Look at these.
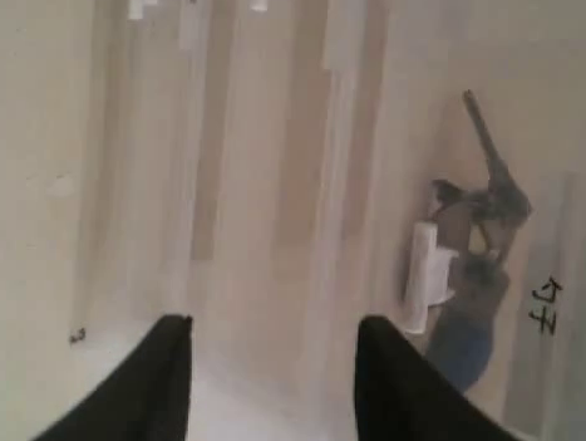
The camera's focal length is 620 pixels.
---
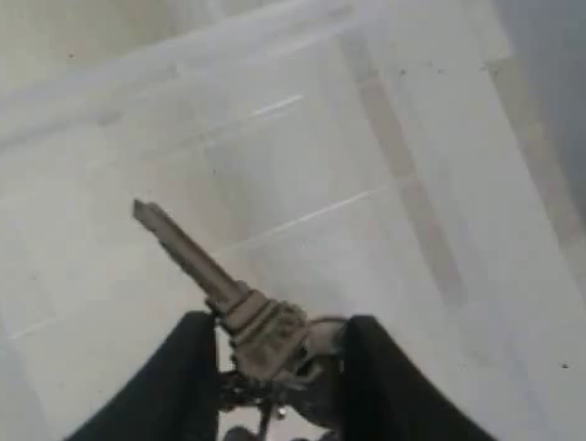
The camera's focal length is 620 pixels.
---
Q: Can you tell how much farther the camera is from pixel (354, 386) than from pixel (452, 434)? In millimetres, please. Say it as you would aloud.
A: Twenty-one millimetres.
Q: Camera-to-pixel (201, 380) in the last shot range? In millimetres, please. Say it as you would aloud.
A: Ninety-nine millimetres.
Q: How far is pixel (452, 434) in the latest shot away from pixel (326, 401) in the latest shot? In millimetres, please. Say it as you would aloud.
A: Thirty-seven millimetres.
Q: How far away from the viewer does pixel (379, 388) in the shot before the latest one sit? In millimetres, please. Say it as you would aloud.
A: One hundred two millimetres.
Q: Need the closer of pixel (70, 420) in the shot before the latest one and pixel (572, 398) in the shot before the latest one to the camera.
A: Pixel (70, 420) in the shot before the latest one.
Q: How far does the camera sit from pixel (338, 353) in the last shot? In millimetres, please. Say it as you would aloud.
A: One hundred thirteen millimetres.
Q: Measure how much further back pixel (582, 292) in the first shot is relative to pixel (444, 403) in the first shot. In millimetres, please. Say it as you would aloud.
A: Forty-nine millimetres.
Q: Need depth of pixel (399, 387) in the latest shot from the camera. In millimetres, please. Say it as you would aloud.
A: Ninety-two millimetres.
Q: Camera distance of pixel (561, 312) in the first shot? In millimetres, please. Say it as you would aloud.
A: One hundred forty-three millimetres.
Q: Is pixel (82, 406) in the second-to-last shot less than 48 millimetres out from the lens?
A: No.
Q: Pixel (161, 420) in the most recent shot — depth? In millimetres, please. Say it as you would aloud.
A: Eighty millimetres.
